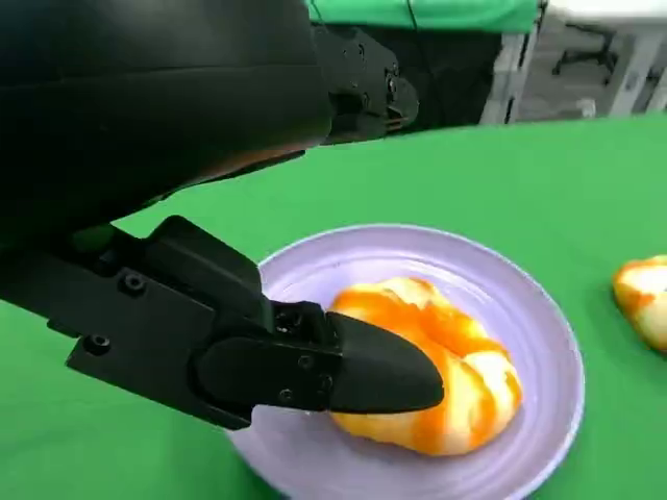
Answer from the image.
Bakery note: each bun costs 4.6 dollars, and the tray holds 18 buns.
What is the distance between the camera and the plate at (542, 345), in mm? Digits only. 225
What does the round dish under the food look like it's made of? Probably plastic
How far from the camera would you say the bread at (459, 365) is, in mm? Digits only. 185
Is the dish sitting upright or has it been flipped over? Upright, with food on it
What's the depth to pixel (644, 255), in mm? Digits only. 305
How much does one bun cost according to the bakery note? Each bun costs 4.6 dollars.
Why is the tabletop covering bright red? It's green, not red.
